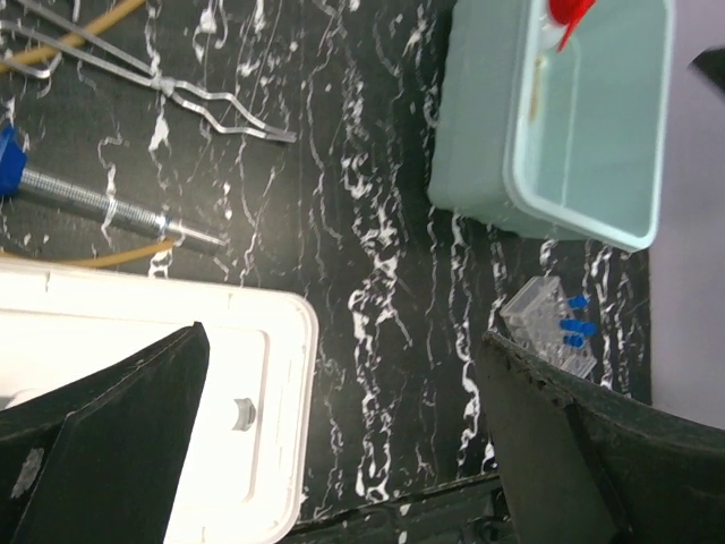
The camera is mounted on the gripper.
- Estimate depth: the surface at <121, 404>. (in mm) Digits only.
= 91
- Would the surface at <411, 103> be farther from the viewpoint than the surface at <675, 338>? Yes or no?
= no
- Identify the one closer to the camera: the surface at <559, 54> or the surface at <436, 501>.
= surface at <436, 501>
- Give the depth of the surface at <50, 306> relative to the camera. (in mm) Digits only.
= 343
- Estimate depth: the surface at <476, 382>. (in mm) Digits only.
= 569
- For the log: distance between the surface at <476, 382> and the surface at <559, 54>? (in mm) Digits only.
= 422
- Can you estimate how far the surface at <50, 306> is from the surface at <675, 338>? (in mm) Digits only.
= 816
